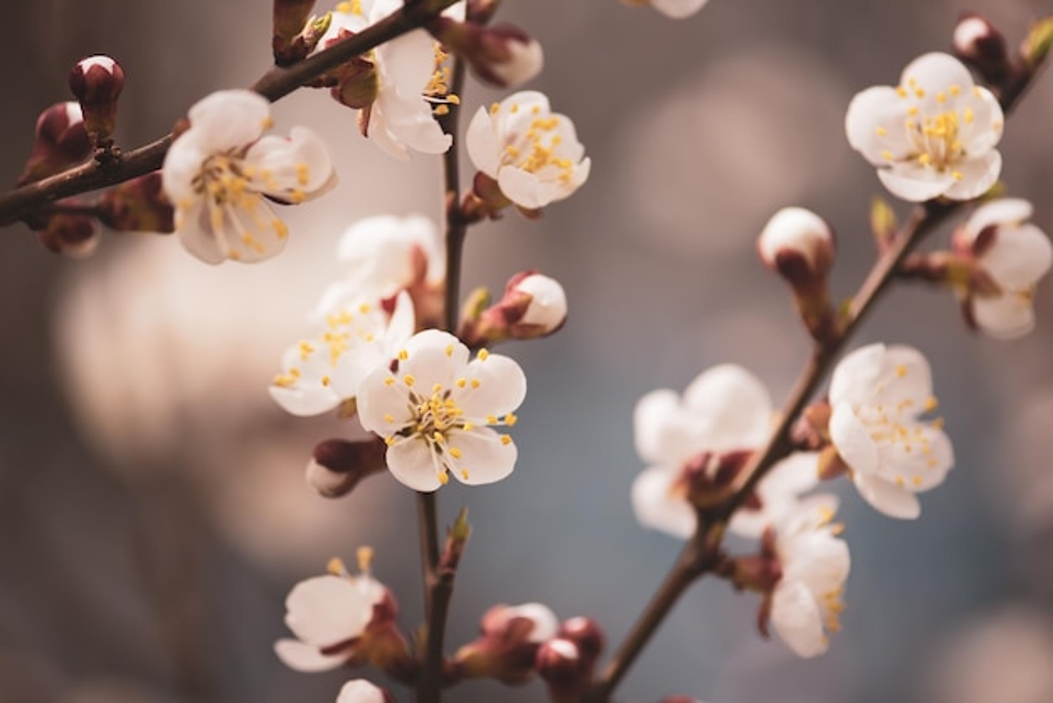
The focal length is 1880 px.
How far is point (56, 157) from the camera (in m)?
0.23
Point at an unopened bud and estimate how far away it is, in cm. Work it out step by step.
Pixel: (803, 263)
Edges: (786, 207), (825, 338)
Span in the image = √((825 - 786)² + (338 - 207)²) = 137 px
True span ≈ 2.0 cm
Depth = focal length × true span / span in the image = 1880 × 2.0 / 137 = 27.4 cm
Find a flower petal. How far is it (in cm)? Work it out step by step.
Pixel: (332, 607)
Edges: (286, 621), (382, 594)
Span in the image = √((382 - 286)² + (621 - 594)²) = 100 px
True span ≈ 1.3 cm
Depth = focal length × true span / span in the image = 1880 × 1.3 / 100 = 24.4 cm
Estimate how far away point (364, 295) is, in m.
0.26
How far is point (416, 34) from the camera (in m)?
0.22
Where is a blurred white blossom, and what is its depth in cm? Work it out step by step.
Pixel: (888, 426)
Edges: (870, 345), (909, 517)
Span in the image = √((909 - 870)² + (517 - 345)²) = 176 px
True span ≈ 2.5 cm
Depth = focal length × true span / span in the image = 1880 × 2.5 / 176 = 26.7 cm
